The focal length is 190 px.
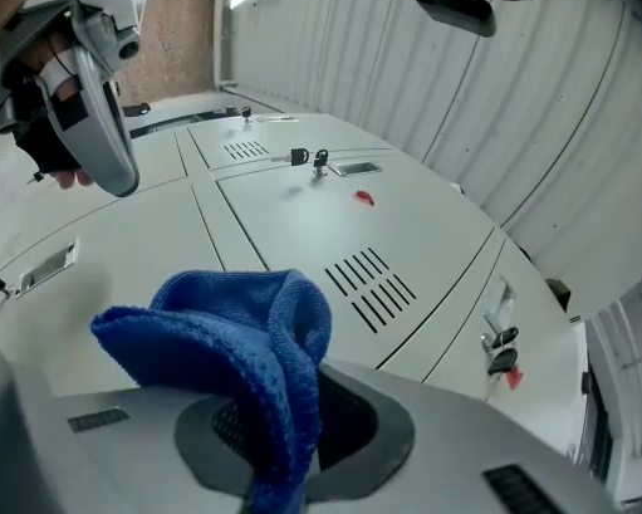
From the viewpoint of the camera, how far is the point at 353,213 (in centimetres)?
22.1

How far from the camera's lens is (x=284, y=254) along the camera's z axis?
0.162 meters

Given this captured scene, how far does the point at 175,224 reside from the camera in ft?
0.511

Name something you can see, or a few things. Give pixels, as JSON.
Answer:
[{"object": "blue cloth", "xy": [230, 344]}, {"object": "red tag", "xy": [514, 377]}, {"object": "label holder", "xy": [45, 272]}]

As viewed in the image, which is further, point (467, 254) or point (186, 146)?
point (186, 146)

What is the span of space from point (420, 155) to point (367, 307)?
63.11 inches

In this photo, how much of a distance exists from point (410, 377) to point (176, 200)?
0.926ft

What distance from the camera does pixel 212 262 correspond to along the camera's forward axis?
14.1cm

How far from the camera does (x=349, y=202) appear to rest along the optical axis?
0.233m

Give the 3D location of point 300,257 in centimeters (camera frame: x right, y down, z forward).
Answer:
(-1.7, 0.0, 16.4)

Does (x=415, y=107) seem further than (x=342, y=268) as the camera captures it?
Yes

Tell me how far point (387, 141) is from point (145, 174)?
5.744 ft

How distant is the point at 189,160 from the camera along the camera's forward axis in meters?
0.234

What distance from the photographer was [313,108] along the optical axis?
6.222ft

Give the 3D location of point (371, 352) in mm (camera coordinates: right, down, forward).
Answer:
(37, 68, 126)

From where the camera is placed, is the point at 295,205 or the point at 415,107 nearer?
the point at 295,205

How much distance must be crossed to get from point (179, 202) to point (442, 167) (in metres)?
1.597

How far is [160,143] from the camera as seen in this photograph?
0.264 meters
